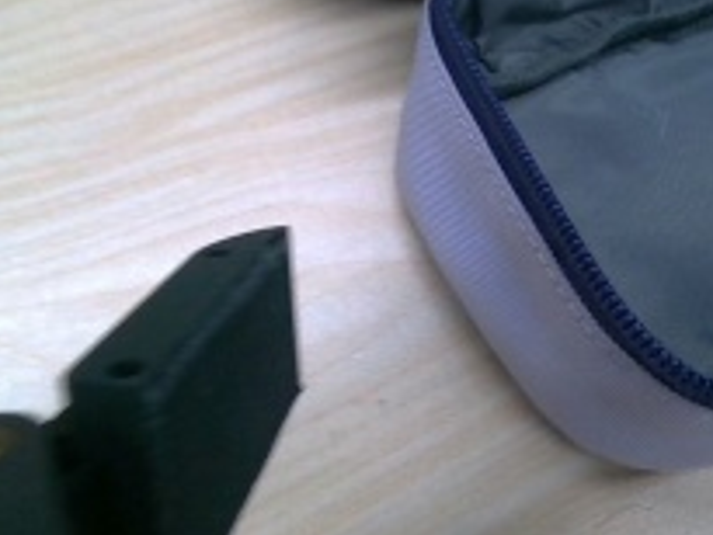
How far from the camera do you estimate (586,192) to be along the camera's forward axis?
168 millimetres

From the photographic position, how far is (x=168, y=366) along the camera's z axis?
0.232 ft

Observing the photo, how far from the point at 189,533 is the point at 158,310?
0.071 ft

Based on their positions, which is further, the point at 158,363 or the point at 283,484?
the point at 283,484

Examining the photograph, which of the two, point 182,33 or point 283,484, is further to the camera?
point 182,33

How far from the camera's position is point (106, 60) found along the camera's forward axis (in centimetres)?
18.8

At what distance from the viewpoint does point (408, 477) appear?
14.1 cm

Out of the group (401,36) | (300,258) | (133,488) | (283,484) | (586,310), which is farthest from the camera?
(401,36)

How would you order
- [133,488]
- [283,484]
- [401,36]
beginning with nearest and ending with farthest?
1. [133,488]
2. [283,484]
3. [401,36]

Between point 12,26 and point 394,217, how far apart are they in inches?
4.03

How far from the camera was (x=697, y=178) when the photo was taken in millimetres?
168

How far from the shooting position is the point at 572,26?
18.2cm

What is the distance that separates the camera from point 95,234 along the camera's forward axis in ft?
0.543

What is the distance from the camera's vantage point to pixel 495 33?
180 millimetres

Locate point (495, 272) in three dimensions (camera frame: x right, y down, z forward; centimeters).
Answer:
(2.5, 0.1, 13.3)

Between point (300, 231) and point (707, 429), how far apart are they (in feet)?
0.301

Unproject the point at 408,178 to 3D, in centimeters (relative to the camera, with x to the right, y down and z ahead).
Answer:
(1.2, -1.9, 15.9)

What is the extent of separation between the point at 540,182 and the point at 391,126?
0.066 metres

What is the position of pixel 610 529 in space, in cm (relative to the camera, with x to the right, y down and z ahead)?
(4.7, 4.9, 13.5)

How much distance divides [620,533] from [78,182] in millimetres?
131

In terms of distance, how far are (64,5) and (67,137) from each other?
0.041m

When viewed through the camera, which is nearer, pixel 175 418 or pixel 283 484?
pixel 175 418

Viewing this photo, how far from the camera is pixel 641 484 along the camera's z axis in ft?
0.454
